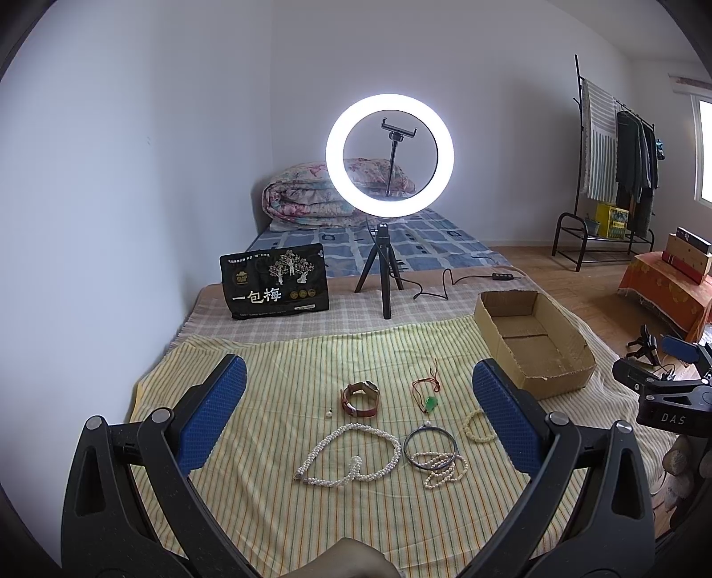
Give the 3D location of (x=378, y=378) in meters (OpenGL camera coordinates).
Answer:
(0.034, -0.157, -0.423)

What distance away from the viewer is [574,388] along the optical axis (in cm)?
32.4

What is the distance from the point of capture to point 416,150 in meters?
1.629

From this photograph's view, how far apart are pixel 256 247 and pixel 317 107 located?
100.9 cm

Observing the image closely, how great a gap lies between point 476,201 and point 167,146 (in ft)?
6.201

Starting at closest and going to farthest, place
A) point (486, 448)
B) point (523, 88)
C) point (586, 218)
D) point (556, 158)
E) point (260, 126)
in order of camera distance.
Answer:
1. point (486, 448)
2. point (260, 126)
3. point (523, 88)
4. point (586, 218)
5. point (556, 158)

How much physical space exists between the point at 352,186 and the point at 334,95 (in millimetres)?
1326

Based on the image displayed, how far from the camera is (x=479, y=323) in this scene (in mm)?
521

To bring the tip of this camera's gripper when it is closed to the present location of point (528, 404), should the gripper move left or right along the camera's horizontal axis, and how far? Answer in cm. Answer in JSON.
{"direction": "right", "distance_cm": 5.7}

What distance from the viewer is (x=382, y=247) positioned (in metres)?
0.595

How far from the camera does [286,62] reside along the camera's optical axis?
1.280 metres

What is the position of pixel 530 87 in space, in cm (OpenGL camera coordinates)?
(132.5, 147.6, -138.2)

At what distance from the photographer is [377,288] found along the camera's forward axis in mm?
705

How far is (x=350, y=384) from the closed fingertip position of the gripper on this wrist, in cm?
31.4

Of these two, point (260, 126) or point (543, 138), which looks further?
point (543, 138)

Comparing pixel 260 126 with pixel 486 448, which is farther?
pixel 260 126

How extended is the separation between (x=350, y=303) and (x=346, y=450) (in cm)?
38.0

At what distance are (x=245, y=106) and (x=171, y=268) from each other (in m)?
0.883

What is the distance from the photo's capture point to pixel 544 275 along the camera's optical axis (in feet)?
4.836

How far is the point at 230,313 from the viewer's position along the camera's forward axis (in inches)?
23.91

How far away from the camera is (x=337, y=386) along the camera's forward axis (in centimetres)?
41.0

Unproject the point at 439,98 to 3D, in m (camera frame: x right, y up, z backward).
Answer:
(0.545, 1.206, -1.457)

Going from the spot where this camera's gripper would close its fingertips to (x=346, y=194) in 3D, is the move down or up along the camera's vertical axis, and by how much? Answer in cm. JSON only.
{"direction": "up", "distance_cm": 20.7}

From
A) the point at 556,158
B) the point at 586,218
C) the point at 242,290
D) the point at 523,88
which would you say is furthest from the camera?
the point at 556,158

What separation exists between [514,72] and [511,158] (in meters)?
0.713

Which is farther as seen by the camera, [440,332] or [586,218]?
[586,218]

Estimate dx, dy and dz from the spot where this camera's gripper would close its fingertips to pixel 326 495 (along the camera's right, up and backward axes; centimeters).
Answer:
(-3.5, -21.4, -11.6)
